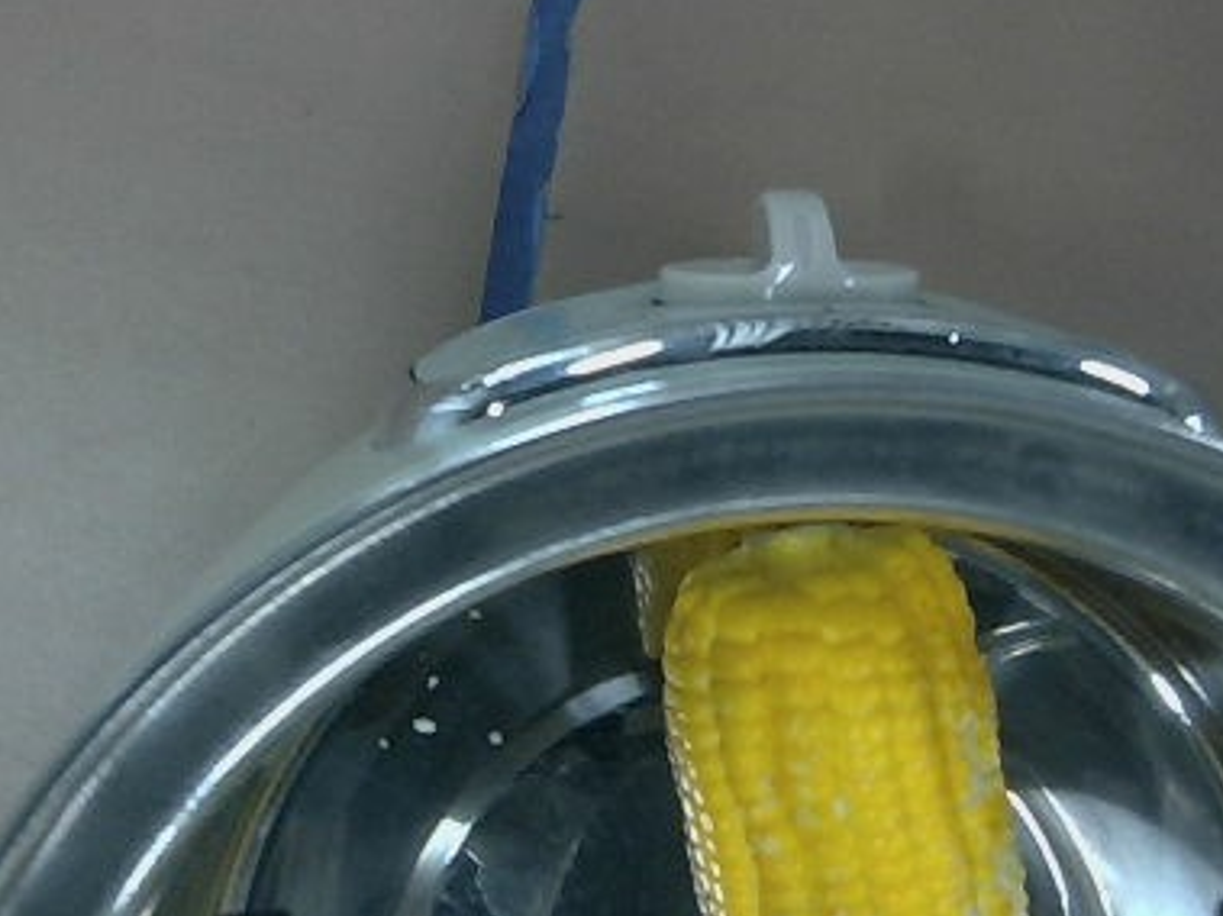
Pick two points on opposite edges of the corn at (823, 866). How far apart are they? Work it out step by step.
Physical span ≈ 4.8 cm
Edges: (698, 888), (1010, 834)
Span in pixels = √((1010 − 698)² + (888 − 834)²) = 317 px
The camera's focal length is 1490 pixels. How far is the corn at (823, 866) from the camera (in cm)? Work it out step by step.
Depth = focal length × physical span / span in pixels = 1490 × 4.8 / 317 = 22.6 cm
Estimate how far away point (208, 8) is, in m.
0.297
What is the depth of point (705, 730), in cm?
21.9
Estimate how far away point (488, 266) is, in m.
0.303
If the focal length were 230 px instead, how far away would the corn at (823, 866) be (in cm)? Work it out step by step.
Depth = focal length × physical span / span in pixels = 230 × 4.8 / 317 = 3.5 cm
